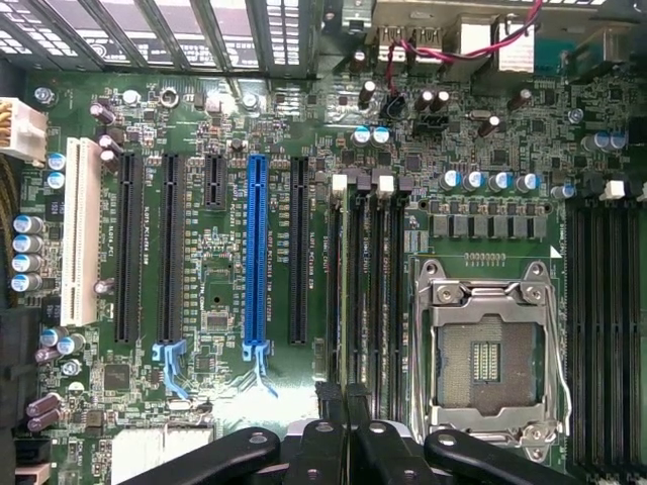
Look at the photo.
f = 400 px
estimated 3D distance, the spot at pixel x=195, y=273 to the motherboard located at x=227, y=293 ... 1.9 centimetres.
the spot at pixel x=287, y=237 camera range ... 20.1 centimetres.
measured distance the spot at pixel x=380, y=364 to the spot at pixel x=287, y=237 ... 7.9 centimetres.
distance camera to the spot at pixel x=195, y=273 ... 19.8 centimetres.
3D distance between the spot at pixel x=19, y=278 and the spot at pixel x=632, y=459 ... 31.9 centimetres.
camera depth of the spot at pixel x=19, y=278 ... 18.5 centimetres.
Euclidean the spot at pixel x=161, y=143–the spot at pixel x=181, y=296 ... 7.7 centimetres.
